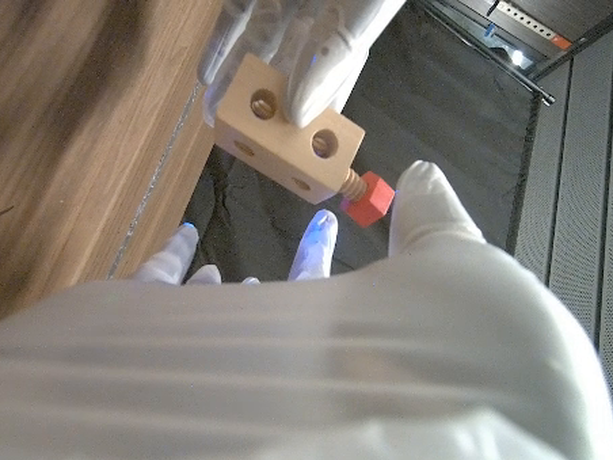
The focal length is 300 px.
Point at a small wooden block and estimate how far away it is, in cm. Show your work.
Pixel: (263, 140)
Opposite edges: (225, 93), (347, 172)
Size in the image = sqrt((347 - 225)**2 + (172 - 93)**2) = 145 px
True size ~ 5.9 cm
Distance from the camera = focal length * true size / size in the image = 300 * 5.9 / 145 = 12.2 cm
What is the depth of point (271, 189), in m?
0.67
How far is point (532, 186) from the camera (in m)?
1.60
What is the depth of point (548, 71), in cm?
178.3
